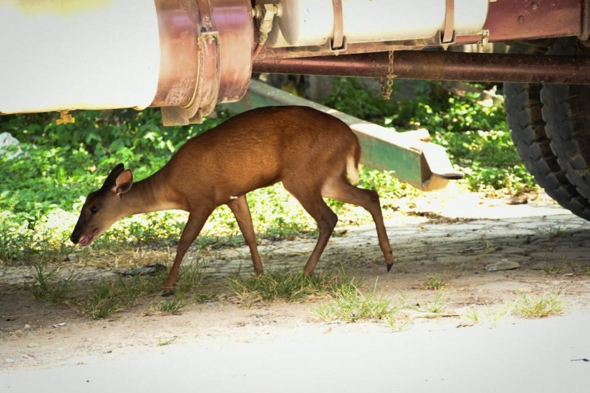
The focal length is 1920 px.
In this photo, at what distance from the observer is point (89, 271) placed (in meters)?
12.6

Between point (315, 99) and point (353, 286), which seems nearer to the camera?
point (353, 286)

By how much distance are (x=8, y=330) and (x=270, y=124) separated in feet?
8.92

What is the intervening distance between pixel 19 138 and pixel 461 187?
22.7 feet

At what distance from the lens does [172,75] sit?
745 centimetres

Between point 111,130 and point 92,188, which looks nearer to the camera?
point 92,188

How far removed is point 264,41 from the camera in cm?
797

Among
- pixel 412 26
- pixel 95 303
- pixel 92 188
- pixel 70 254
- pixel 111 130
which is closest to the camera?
pixel 412 26

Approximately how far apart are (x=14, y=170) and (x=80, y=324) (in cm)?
1025

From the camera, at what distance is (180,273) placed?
458 inches

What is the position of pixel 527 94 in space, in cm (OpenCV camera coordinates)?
(148, -65, 1222)

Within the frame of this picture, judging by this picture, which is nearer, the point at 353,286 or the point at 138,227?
the point at 353,286

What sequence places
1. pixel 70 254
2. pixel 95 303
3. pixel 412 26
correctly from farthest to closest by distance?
pixel 70 254 → pixel 95 303 → pixel 412 26

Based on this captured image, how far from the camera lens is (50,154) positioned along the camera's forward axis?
20641 mm

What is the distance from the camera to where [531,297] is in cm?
931

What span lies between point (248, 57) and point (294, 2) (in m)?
0.28

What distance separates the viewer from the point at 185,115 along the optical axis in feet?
26.7

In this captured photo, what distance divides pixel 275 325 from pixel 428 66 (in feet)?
5.46

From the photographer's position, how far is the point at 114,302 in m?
10.1

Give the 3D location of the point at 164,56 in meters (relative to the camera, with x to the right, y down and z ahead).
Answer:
(-0.50, -0.53, 7.34)

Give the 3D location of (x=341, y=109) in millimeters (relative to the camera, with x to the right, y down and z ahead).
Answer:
(568, -1060, 23268)

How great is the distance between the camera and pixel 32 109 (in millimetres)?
7055

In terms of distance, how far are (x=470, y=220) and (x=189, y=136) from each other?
6283 millimetres
